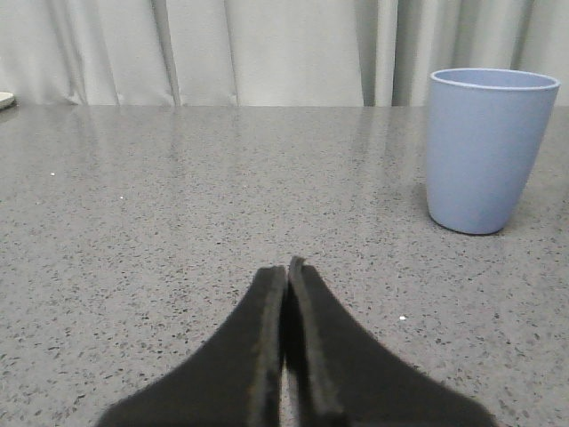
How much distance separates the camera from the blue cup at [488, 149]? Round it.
27 centimeters
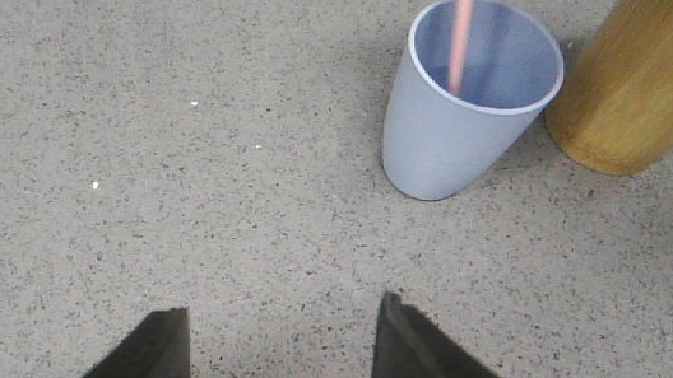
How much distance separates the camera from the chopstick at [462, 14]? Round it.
31 centimeters
